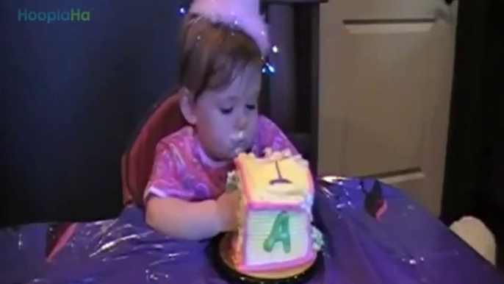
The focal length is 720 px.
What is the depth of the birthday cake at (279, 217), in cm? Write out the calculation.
Endpoints: (269, 149), (269, 271)
Actual size ~ 14.3 cm
Size in the image = 271 - 149 = 122 px
Depth = focal length * actual size / size in the image = 720 * 14.3 / 122 = 84.4 cm
